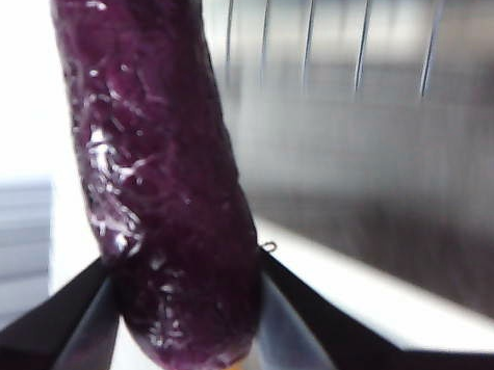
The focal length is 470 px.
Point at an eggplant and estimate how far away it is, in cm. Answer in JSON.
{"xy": [151, 128], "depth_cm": 9.8}
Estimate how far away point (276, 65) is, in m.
0.28
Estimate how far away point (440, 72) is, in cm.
20.4
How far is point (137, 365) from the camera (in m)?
0.46
